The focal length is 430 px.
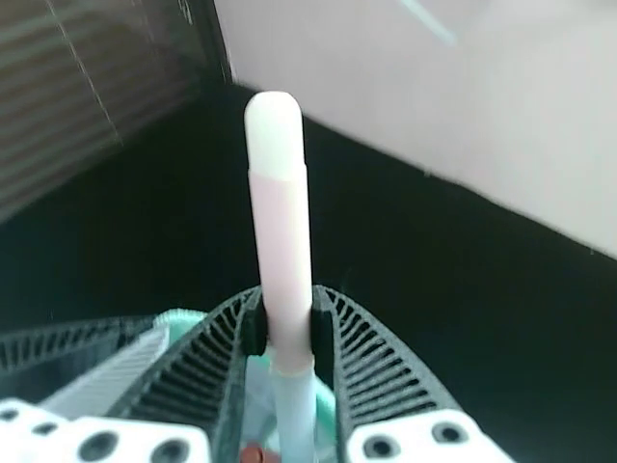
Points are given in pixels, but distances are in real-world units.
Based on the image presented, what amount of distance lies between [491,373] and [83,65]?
0.55 metres

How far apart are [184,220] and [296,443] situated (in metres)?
0.39

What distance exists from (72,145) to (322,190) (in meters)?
0.33

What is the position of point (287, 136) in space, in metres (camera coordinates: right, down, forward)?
(-0.008, -0.023, 0.104)

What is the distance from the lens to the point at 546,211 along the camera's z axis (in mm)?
443

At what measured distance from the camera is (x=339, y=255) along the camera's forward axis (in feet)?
1.47

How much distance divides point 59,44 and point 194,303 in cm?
33.5

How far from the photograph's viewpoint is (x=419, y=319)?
39.0 cm

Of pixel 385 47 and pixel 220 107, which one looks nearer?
pixel 385 47

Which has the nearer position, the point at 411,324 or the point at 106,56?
the point at 411,324

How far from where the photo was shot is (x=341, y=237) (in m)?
0.46

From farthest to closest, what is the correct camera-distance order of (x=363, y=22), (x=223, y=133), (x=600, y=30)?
(x=223, y=133)
(x=363, y=22)
(x=600, y=30)

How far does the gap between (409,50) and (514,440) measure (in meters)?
0.34

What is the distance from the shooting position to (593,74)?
32.1 cm

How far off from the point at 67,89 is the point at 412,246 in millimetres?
443

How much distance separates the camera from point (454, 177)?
50.0 cm

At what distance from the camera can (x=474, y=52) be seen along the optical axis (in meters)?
0.37

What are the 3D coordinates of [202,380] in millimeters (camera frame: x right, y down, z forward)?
(-25, 32, 93)

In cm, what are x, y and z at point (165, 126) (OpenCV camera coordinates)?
(-22.3, -15.2, 63.0)

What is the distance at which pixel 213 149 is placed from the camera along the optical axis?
58.7 centimetres

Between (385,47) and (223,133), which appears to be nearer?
(385,47)

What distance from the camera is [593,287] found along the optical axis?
0.40 metres

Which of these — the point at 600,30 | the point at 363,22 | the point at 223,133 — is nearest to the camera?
the point at 600,30
